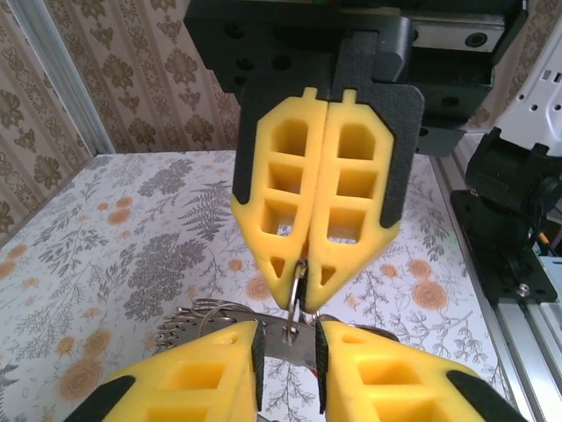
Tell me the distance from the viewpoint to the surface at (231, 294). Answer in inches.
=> 17.0 inches
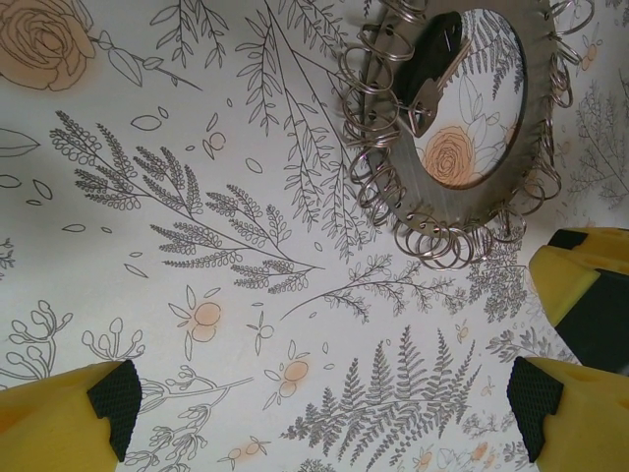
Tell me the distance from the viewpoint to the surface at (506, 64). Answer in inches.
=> 7.9 inches
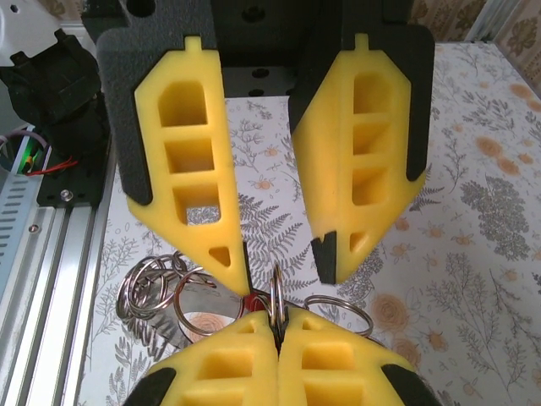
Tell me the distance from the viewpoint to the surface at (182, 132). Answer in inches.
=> 3.1 inches
